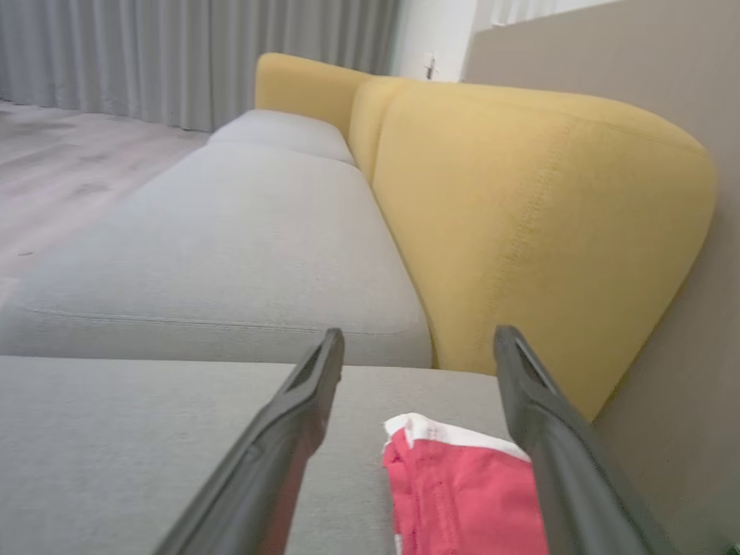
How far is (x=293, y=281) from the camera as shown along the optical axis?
0.562m

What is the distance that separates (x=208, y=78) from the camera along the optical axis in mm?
3180

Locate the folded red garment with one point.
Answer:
[465,492]

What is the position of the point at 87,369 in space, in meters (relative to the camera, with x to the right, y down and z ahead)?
(-0.241, 0.079, 0.341)

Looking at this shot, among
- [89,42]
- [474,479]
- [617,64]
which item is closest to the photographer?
[474,479]

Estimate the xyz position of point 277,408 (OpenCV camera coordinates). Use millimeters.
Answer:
(-20, 28, 82)

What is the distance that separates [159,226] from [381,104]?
1.082 meters

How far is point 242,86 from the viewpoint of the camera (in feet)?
10.630

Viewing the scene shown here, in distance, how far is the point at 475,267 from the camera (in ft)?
1.702

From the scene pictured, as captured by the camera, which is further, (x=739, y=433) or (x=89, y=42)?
(x=89, y=42)

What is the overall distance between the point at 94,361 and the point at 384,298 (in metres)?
0.355

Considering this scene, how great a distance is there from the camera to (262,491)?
0.213ft

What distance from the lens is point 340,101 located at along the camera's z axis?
2494 mm

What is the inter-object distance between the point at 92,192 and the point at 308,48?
2.148 m

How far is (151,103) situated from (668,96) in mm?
3576

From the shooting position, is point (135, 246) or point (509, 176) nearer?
point (509, 176)

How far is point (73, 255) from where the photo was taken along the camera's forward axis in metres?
0.545

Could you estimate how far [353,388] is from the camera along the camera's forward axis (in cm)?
36.6
